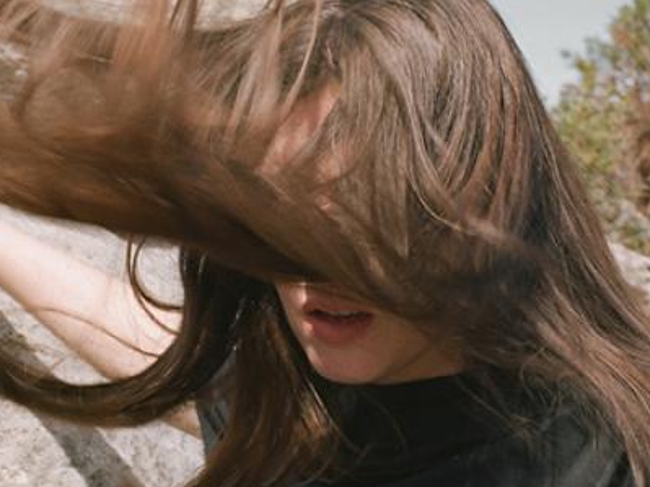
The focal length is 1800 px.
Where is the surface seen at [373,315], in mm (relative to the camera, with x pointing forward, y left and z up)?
(1938, -52, -77)

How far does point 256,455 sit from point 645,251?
4.50 metres

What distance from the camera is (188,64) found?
1804 mm

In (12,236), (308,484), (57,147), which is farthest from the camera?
(12,236)

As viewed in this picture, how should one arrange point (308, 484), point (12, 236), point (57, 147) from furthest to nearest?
point (12, 236)
point (308, 484)
point (57, 147)

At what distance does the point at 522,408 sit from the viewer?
1.97 metres

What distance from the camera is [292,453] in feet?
7.16

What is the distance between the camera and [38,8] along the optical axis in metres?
1.95

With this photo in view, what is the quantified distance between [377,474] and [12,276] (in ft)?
2.30

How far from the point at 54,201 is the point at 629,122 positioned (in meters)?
5.29

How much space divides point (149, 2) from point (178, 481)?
5.41 feet

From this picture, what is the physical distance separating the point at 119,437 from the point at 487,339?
59.1 inches

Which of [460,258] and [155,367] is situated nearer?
[460,258]

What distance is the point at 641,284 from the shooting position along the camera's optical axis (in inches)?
204

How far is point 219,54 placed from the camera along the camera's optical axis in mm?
1883

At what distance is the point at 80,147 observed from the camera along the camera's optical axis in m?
1.74

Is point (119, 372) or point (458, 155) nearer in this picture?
point (458, 155)

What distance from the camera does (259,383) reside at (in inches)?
87.0

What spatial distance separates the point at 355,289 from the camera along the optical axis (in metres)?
1.82

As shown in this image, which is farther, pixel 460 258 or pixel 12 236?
pixel 12 236

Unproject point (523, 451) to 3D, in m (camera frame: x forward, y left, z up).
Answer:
(1.96, -0.21, -0.22)

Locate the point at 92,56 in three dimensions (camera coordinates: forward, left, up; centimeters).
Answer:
(182, 24, 19)

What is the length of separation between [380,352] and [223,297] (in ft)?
1.00
